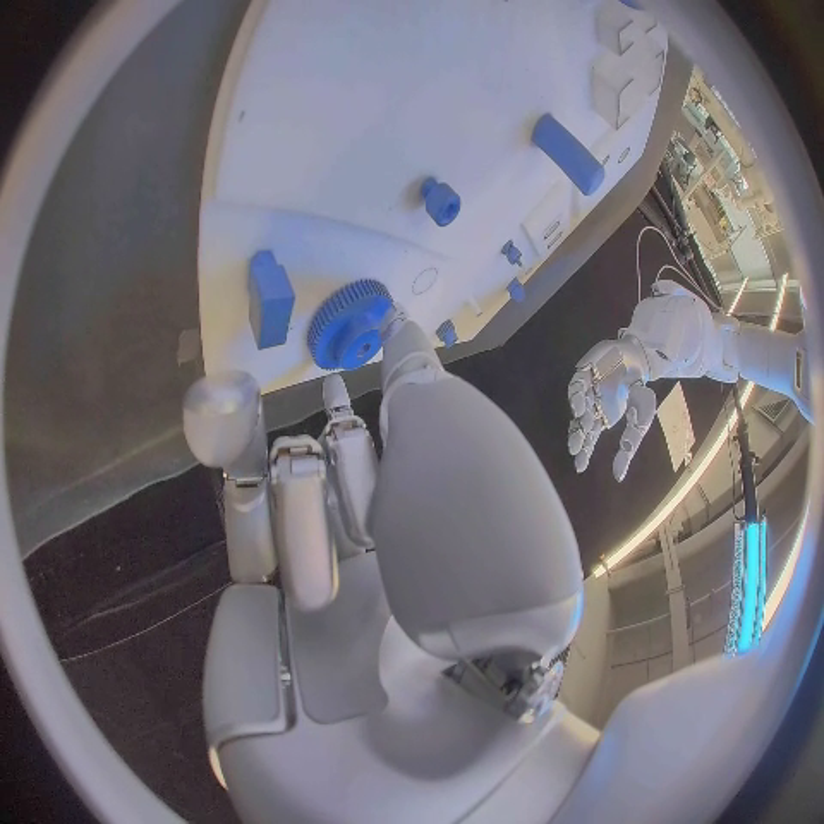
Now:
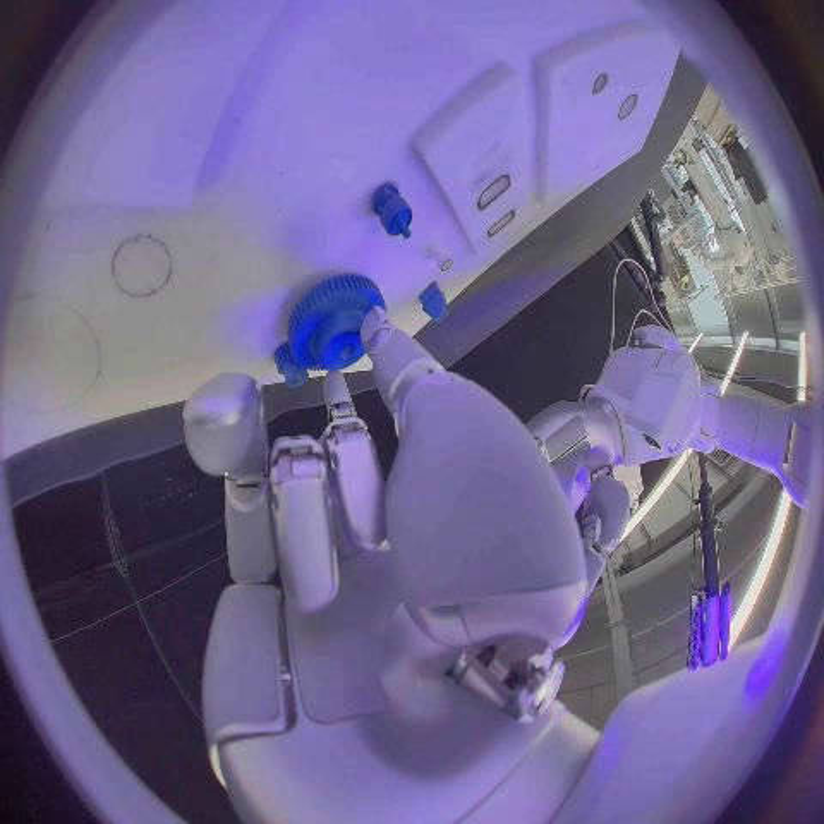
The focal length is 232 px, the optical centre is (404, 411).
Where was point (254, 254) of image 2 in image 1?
[458, 276]
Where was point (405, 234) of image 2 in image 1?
[519, 264]
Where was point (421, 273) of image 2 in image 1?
[511, 274]
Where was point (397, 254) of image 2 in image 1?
[504, 268]
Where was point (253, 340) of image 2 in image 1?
[435, 319]
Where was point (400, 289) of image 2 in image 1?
[500, 285]
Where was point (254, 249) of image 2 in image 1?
[459, 274]
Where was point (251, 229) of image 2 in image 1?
[463, 266]
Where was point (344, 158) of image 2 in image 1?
[499, 236]
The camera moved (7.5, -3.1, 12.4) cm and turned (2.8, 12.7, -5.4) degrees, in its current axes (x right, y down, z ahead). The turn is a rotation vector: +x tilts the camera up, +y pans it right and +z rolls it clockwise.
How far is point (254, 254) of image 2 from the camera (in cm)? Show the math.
In image 1: (458, 276)
Lens distortion: too large to triangulate
Depth by eye ≈ 7.5 cm
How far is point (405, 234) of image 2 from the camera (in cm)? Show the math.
In image 1: (519, 264)
Lens distortion: too large to triangulate
Depth by eye ≈ 9.1 cm
